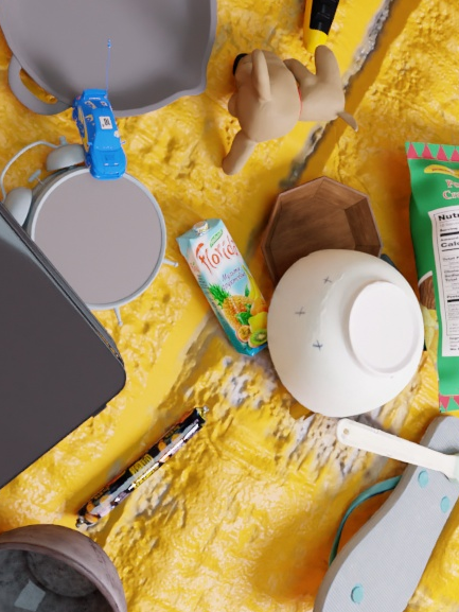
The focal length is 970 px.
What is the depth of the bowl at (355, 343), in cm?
86.4
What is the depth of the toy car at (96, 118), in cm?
77.2
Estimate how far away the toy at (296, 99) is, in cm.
85.7
